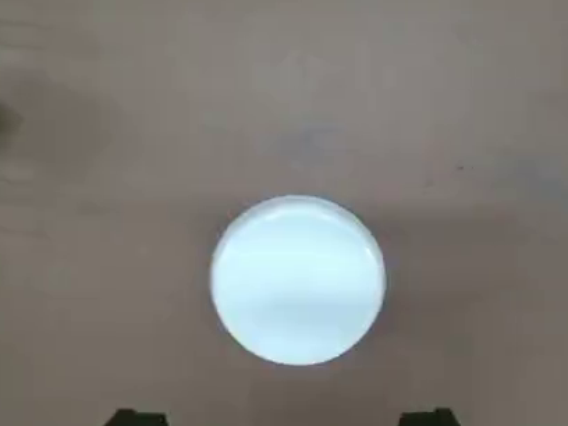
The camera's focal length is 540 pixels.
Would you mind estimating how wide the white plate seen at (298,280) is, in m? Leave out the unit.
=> 0.175
